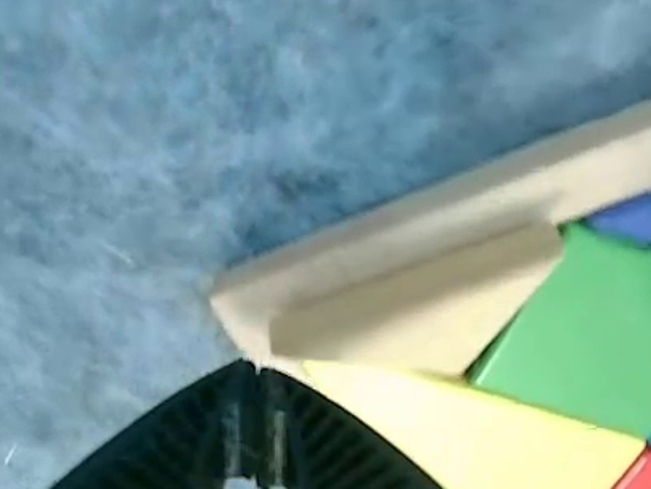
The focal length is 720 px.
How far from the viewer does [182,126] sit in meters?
0.116

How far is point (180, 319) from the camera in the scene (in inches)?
5.39

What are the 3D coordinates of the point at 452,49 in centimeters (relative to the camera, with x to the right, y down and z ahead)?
(1.9, -2.9, 10.7)

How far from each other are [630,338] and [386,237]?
0.044 meters

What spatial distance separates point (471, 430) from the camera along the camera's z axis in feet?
0.445

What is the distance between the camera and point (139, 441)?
0.336 feet

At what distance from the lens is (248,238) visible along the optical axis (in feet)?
0.415

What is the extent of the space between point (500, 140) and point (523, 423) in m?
0.053

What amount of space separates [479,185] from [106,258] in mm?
67

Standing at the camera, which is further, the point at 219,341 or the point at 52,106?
the point at 219,341

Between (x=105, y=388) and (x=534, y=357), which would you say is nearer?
(x=534, y=357)

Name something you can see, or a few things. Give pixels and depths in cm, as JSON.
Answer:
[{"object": "square wooden tray", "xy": [417, 240], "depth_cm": 11.6}]

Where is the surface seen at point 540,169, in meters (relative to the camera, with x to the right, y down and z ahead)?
(0.032, -0.011, 0.108)

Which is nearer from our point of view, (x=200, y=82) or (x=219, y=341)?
(x=200, y=82)

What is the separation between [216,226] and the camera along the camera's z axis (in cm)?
12.5

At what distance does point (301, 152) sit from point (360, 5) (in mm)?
25

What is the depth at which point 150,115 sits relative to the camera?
115 mm

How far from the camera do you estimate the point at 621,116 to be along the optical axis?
0.109m
